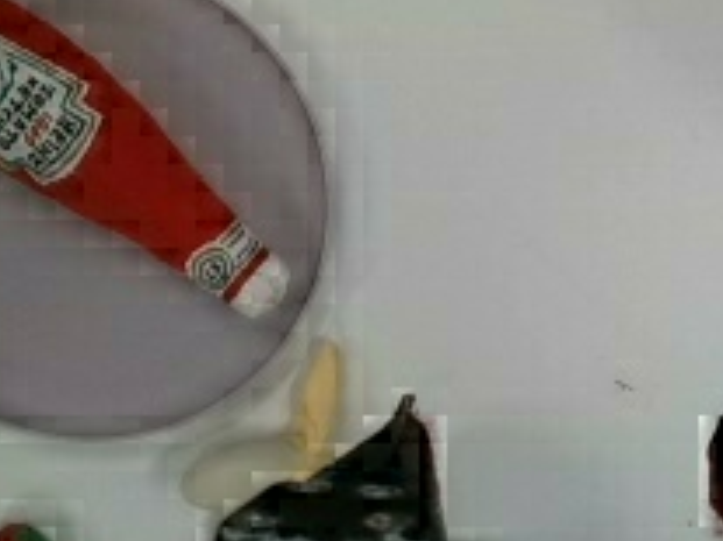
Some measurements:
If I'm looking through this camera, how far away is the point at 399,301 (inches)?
I'd estimate 23 in.
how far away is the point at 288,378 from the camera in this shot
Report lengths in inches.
Its depth is about 23 in.
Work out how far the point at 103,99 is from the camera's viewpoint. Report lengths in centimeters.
The camera is 53 cm from the point at 103,99.
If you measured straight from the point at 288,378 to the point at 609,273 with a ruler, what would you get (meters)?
Around 0.18 m.
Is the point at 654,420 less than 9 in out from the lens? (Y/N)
N
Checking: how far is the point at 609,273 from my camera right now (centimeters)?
Estimated at 58 cm.
